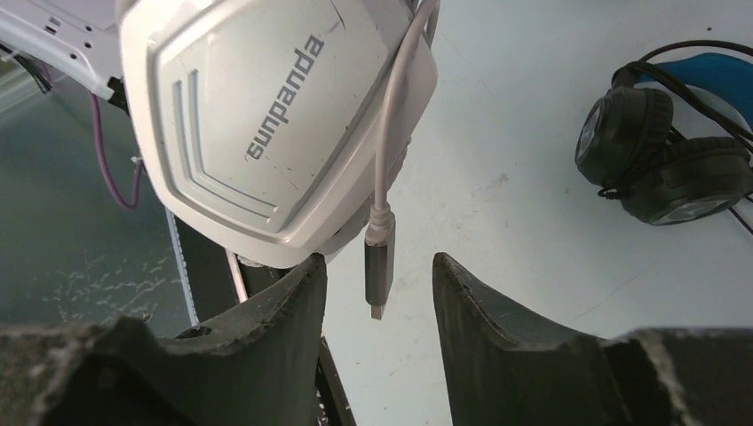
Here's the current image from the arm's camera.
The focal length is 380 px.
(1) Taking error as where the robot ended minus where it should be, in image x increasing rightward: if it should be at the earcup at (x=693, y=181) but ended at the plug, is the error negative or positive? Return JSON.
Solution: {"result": "negative"}
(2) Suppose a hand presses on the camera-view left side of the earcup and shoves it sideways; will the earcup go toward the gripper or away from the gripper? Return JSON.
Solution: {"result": "away from the gripper"}
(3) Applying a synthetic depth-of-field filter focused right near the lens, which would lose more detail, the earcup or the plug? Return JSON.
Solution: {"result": "the earcup"}
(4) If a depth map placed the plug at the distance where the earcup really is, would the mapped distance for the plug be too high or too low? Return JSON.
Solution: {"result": "too high"}
